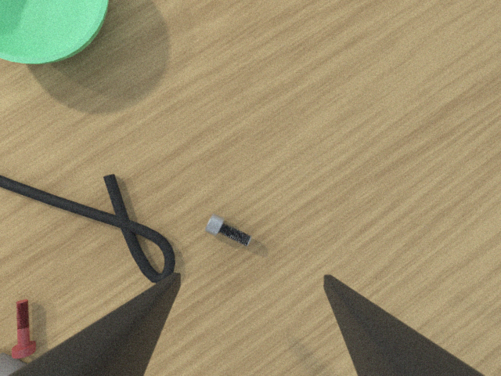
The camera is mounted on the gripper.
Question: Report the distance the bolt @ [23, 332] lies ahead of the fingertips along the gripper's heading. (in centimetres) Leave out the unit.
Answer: 2.4

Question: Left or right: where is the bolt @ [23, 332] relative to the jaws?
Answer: left

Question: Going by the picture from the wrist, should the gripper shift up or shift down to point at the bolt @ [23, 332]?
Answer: down

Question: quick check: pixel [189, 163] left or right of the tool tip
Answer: left

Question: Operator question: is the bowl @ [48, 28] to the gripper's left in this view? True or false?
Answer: True.

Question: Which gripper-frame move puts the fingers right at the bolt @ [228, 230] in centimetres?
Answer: 1.4 left / 1.2 up / 4.3 forward

